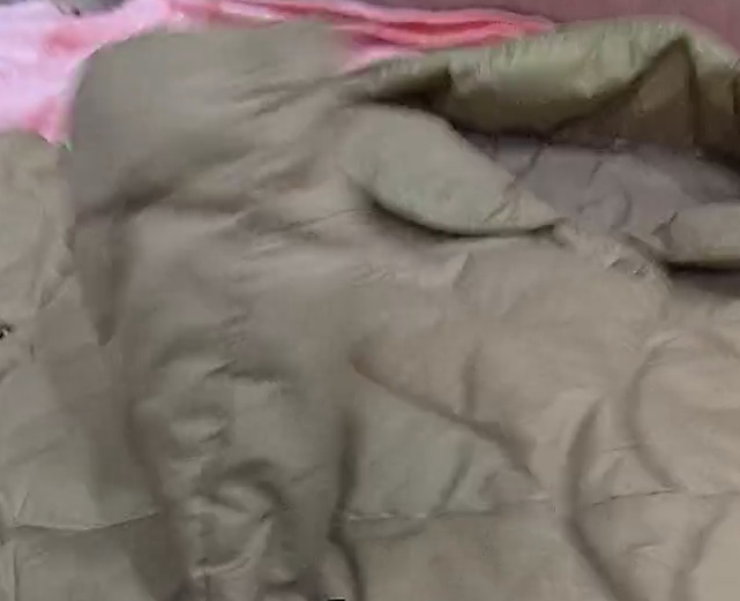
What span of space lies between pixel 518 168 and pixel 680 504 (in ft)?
0.63

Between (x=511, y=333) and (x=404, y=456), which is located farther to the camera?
(x=511, y=333)

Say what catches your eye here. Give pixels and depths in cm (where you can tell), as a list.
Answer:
- folded sleeve (219, 388)
- collar (647, 134): 33.1 cm
- jacket (496, 480): 18.4 cm

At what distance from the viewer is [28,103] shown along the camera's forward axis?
1.490ft

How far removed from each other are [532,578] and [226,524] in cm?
7.7

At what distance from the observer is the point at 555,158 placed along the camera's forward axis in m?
0.34

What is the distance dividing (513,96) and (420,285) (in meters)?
0.13

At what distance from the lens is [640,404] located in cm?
21.8

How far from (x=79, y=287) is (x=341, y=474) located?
0.494ft

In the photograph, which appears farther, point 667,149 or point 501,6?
point 501,6

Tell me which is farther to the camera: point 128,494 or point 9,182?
point 9,182

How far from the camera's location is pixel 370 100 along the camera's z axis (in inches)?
13.76

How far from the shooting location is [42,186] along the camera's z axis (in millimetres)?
328

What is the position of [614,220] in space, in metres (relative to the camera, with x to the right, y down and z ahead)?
(0.111, -0.038, 0.307)

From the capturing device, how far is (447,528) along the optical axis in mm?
171

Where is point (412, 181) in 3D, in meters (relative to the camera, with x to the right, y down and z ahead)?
(0.020, -0.050, 0.302)

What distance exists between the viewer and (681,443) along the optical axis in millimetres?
206

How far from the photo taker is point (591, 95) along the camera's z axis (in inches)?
12.63
